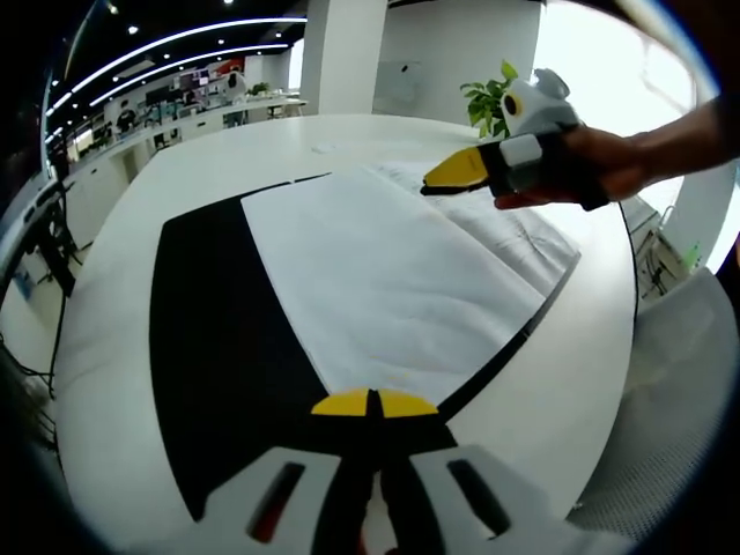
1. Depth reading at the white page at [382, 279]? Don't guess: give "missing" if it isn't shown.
181 mm
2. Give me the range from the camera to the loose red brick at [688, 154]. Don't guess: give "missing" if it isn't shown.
missing
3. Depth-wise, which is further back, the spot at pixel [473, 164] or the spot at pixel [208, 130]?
The spot at pixel [208, 130]
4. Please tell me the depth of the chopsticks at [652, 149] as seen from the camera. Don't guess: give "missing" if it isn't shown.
missing
